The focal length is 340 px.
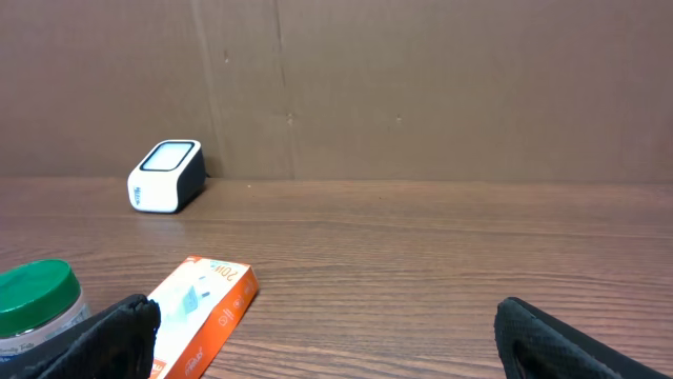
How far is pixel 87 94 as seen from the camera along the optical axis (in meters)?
0.663

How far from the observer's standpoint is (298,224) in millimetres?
509

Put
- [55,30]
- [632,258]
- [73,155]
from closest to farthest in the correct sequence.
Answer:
[632,258]
[55,30]
[73,155]

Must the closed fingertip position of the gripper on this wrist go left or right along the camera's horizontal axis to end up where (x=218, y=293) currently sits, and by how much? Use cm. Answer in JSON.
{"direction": "left", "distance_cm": 11.1}

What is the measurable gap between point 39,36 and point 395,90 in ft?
2.181

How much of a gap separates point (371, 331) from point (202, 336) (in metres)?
0.152

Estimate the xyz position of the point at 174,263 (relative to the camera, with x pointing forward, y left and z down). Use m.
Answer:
(0.433, 0.203, 0.096)

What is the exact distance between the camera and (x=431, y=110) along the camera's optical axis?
576 millimetres

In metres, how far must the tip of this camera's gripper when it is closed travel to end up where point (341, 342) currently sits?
0.243

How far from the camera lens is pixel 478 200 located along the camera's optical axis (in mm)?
548

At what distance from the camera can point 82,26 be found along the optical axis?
23.90 inches

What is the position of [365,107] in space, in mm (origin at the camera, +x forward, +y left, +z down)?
(592, -55, -139)

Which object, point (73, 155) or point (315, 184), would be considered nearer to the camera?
point (315, 184)

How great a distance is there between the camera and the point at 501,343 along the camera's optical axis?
93 millimetres

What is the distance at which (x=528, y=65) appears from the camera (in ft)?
1.729

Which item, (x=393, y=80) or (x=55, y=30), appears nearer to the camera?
(x=393, y=80)

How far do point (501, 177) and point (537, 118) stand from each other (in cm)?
11.4

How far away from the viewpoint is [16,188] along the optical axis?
694mm

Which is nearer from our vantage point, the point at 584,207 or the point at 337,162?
the point at 584,207

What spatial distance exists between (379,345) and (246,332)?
0.416 ft

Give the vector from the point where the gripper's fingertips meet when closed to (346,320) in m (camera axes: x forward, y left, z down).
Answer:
(0.241, -0.013, 0.096)

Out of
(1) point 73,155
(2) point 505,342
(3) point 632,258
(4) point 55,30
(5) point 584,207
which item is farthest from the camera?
(1) point 73,155

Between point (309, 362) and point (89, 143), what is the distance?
27.09 inches

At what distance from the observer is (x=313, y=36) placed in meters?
0.555

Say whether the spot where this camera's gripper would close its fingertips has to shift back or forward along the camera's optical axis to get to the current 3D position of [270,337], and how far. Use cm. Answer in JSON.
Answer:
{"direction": "forward", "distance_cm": 22.6}

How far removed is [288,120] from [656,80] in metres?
0.580

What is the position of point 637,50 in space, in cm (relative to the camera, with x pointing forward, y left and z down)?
(49.7, -44.7, -20.3)
